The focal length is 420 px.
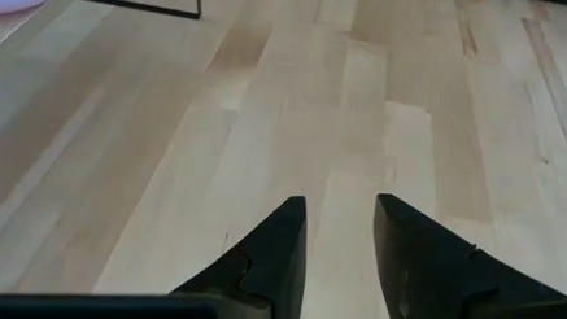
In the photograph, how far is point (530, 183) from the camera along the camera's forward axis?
1.239 feet

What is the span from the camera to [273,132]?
0.391 m

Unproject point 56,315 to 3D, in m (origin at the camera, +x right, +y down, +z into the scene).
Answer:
(-0.019, 0.013, 0.036)

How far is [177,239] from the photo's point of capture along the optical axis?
0.314 meters

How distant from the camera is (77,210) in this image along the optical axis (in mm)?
323

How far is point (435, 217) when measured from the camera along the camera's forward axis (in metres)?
0.345

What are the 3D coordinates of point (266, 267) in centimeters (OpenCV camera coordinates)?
(-0.3, 1.7, 6.9)

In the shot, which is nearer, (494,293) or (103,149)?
(494,293)

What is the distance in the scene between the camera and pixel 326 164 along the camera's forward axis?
1.222ft

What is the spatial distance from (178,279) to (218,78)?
0.218 meters

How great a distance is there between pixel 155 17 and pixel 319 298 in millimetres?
377

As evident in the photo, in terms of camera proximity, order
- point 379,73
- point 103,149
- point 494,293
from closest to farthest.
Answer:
point 494,293, point 103,149, point 379,73

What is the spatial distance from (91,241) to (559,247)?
365 millimetres

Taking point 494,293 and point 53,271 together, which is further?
point 53,271

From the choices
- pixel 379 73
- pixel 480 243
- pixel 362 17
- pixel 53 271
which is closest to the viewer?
pixel 53 271

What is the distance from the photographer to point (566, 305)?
3.9cm

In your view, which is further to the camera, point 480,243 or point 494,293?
point 480,243

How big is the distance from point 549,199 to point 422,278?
365 millimetres

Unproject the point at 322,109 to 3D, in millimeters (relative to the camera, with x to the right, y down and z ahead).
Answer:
(39, -50, 418)

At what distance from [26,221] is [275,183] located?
18.7 cm

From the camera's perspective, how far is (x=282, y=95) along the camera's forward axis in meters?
0.425

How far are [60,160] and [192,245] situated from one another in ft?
0.453

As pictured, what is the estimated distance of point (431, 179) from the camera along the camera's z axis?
0.370 metres
